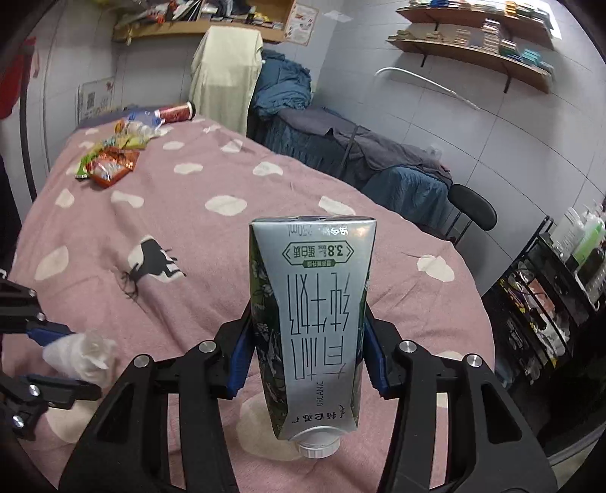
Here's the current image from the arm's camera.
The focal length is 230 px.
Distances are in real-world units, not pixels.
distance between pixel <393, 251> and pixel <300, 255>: 27.8 centimetres
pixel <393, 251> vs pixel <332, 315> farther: pixel <393, 251>
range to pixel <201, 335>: 17.3 centimetres
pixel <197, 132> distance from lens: 67.5 centimetres
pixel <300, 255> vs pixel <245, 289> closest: pixel <300, 255>
